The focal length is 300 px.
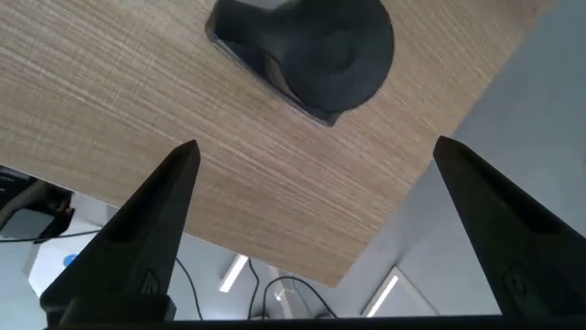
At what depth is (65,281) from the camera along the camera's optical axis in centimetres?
6.4

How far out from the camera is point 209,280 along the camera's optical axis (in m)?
1.123

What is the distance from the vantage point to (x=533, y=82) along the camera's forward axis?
112.0cm

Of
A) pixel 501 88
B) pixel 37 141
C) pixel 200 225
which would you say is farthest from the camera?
pixel 501 88

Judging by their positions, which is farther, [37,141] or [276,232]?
[276,232]

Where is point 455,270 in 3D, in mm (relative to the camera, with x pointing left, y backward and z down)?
(-854, -1563, 572)

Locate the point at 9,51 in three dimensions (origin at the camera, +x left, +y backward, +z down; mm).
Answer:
(157, -163, -61)

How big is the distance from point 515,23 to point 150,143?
293 millimetres

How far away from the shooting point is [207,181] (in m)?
0.221

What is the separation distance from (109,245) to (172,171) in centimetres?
3.2

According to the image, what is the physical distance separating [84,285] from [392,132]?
0.229m

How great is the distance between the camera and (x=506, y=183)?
0.293 ft

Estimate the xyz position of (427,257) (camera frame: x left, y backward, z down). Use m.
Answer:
(-0.666, -1.480, 0.471)

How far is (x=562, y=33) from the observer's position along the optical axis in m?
1.083

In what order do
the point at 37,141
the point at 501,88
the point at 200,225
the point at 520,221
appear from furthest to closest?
the point at 501,88, the point at 200,225, the point at 37,141, the point at 520,221

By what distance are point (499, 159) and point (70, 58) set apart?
4.636ft

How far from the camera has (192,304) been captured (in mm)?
1143

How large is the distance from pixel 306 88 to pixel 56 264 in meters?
0.907

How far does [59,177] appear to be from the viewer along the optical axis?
0.193 metres

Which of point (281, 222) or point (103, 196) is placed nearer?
point (103, 196)

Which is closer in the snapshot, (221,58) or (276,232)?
(221,58)

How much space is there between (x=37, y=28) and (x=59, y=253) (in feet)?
2.490

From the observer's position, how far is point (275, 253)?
259 millimetres
